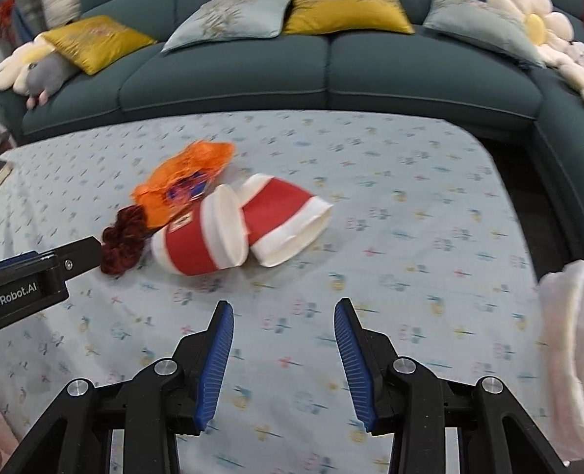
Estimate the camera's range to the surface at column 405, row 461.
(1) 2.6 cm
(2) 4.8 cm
(2)
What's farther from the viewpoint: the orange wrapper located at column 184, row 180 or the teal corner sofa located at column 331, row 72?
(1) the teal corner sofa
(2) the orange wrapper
(1)
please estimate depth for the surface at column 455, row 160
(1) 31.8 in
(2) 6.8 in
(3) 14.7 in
(3)
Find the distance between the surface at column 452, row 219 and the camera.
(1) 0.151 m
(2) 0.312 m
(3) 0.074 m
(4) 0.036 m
(2)
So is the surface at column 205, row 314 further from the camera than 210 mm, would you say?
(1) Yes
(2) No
(1)
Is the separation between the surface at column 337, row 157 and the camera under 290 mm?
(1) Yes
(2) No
(2)
